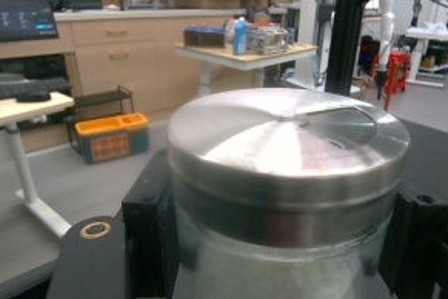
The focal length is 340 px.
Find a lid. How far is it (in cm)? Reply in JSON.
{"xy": [287, 156], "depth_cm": 6.2}
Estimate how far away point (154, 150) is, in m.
2.140
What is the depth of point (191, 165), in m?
0.065
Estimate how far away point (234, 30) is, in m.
1.778
